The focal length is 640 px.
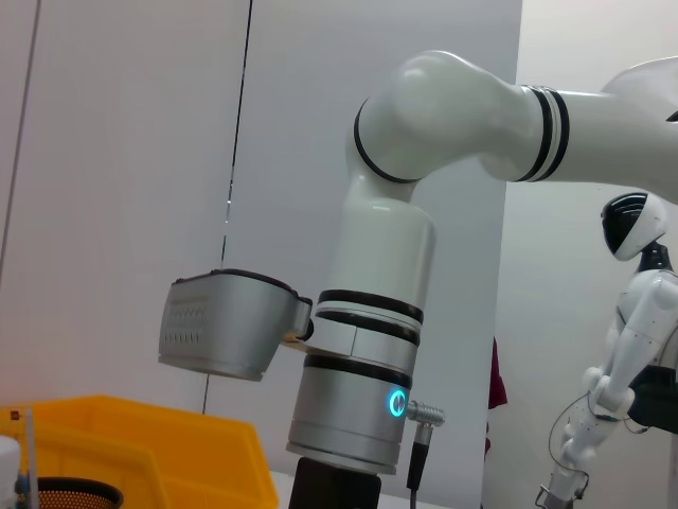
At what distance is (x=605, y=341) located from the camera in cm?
232.5

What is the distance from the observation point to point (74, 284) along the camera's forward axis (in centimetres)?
66.3

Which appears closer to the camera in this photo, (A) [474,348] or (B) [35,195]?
(B) [35,195]

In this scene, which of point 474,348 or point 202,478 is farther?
point 474,348

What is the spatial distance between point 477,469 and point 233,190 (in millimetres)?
521

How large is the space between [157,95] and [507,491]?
2.059 m

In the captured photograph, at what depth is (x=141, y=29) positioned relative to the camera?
2.438 ft

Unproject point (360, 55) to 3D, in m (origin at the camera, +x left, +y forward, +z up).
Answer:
(-0.042, 0.952, 0.296)

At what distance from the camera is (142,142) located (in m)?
0.756

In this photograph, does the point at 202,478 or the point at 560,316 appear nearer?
the point at 202,478

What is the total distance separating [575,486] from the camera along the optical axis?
6.153 feet

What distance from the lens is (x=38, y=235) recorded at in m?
0.611

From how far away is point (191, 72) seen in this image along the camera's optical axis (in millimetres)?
852

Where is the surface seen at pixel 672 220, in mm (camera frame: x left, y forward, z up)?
(-1221, 2341, 134)

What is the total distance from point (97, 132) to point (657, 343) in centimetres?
165.7

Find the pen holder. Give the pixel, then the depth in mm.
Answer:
(69, 493), 427 mm

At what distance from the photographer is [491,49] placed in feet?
2.959

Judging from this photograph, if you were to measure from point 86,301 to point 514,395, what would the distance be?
6.521ft
